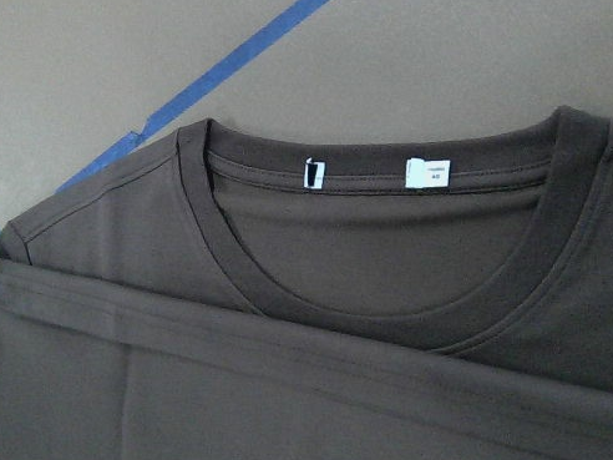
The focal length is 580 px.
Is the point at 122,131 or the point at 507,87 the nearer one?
the point at 507,87

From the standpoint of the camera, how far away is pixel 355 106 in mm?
272

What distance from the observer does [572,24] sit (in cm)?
23.6

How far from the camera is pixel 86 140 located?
0.334m

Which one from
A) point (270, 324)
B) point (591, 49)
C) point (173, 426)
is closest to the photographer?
point (591, 49)

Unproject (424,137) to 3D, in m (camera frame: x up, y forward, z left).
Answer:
(0.042, 0.260, -0.053)

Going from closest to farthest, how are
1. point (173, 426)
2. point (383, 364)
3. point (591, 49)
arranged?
point (591, 49) < point (383, 364) < point (173, 426)

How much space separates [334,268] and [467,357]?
0.238 ft

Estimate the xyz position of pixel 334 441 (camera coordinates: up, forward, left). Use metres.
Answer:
(-0.102, 0.277, -0.014)

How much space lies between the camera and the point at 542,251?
0.242m

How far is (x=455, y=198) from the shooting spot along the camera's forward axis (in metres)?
0.254

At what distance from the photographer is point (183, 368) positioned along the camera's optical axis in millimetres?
309

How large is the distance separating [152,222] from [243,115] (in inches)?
3.09

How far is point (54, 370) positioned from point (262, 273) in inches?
6.02

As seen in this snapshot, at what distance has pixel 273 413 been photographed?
0.289 metres

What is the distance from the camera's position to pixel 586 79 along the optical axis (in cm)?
23.5

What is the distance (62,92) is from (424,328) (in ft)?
0.810

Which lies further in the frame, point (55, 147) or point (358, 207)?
point (55, 147)

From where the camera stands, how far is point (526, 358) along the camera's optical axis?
0.246 metres

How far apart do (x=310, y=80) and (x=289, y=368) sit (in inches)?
5.58

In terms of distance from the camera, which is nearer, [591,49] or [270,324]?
[591,49]

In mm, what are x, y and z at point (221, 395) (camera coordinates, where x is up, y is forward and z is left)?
(-87, 301, 45)

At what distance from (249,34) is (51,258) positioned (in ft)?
0.588
